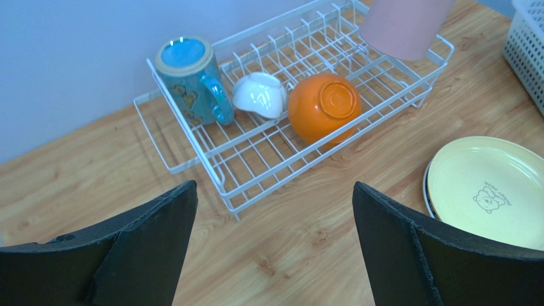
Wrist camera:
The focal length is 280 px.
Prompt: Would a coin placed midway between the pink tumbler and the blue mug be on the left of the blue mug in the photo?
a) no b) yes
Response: a

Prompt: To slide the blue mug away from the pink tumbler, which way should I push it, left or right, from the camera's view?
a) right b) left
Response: b

